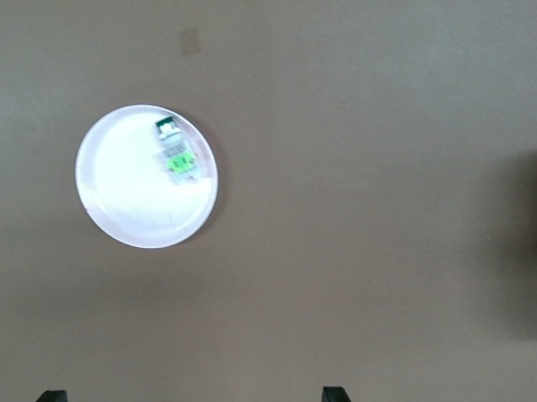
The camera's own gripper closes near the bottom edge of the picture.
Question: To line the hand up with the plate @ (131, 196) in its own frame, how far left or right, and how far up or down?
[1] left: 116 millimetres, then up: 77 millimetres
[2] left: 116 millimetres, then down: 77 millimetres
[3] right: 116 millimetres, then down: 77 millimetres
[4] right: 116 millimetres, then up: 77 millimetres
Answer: 1

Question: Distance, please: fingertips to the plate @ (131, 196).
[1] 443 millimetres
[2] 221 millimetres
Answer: 1

